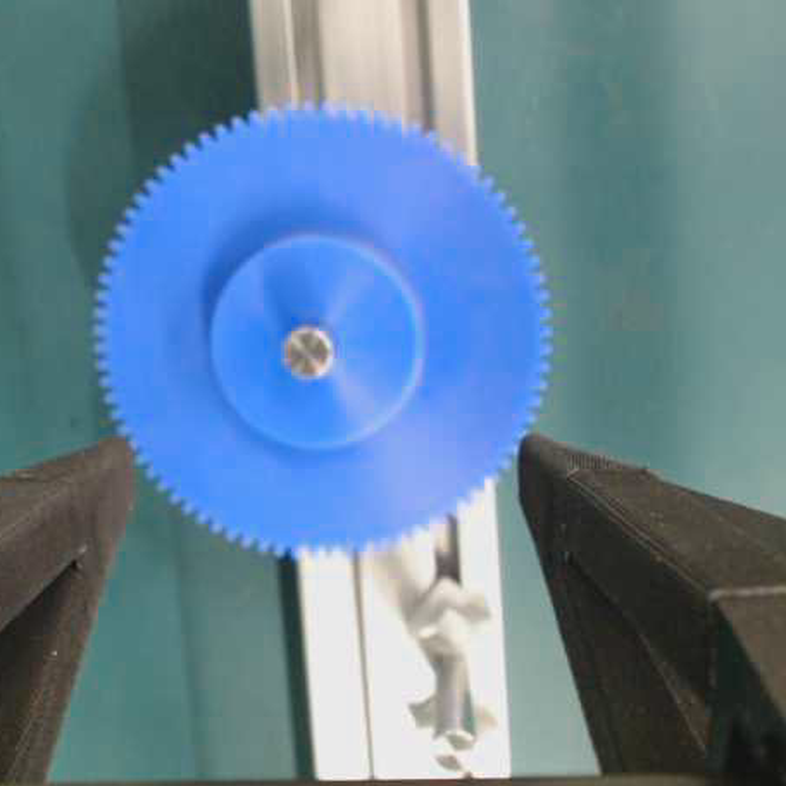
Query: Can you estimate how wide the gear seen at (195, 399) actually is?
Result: Roughly 12.5 cm.
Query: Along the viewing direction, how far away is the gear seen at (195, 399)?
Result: Roughly 30.5 cm.
